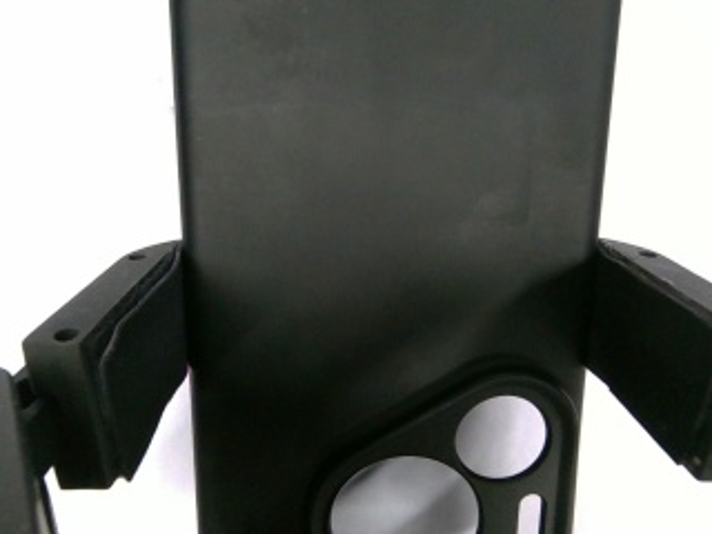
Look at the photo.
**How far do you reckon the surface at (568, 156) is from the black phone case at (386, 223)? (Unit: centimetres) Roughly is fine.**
Roughly 3 centimetres in a straight line.

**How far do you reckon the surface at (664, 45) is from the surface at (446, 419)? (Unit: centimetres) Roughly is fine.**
Roughly 10 centimetres in a straight line.

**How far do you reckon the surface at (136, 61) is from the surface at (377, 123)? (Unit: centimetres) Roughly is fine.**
Roughly 7 centimetres in a straight line.

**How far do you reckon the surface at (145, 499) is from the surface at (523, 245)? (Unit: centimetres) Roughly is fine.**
Roughly 12 centimetres in a straight line.

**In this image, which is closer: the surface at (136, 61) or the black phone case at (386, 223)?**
That's the black phone case at (386, 223).

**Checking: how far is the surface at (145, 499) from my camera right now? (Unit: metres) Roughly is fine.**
The camera is 0.13 metres from the surface at (145, 499).

